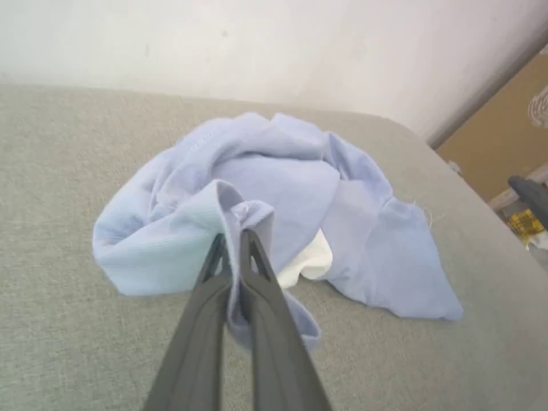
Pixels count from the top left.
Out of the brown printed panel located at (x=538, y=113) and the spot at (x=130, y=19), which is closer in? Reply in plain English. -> The spot at (x=130, y=19) is closer to the camera.
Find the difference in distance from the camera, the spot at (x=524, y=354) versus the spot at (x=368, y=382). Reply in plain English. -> My estimate is 0.102 m.
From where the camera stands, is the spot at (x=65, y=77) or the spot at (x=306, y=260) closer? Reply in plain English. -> Closer: the spot at (x=306, y=260)
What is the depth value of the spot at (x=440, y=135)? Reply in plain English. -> 1.102 m.
